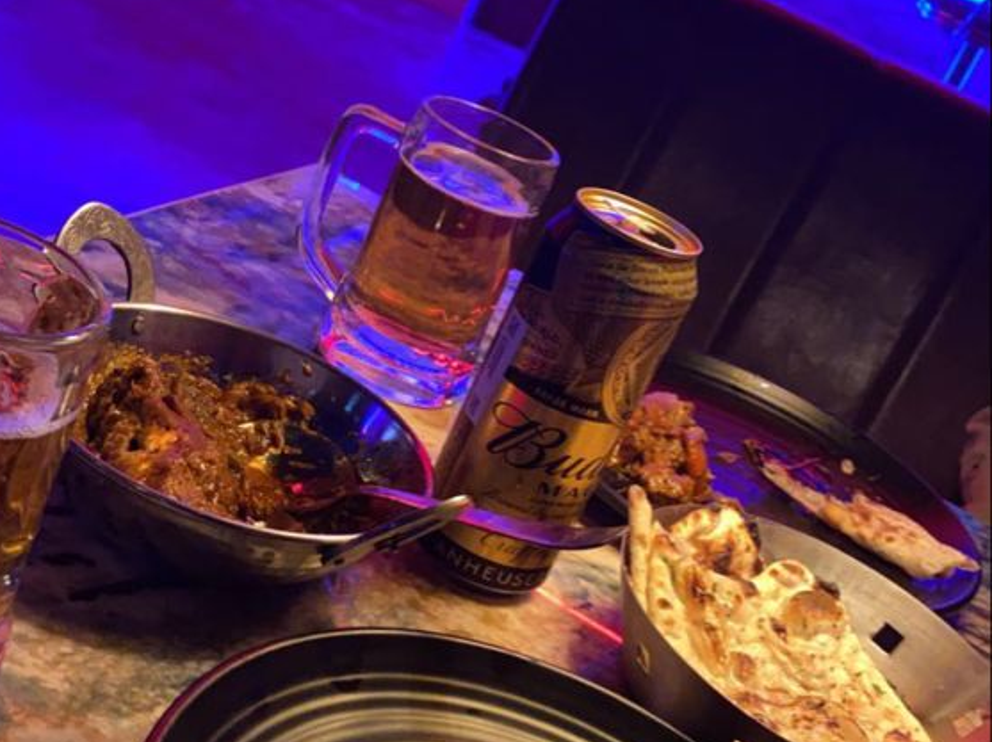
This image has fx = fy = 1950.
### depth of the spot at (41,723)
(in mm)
610 mm

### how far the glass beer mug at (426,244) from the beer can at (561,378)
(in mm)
189 mm

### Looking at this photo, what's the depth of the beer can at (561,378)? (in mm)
706 mm

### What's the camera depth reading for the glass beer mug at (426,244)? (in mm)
876 mm

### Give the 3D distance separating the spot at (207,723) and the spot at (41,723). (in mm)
61 mm

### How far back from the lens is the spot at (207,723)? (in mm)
583 mm

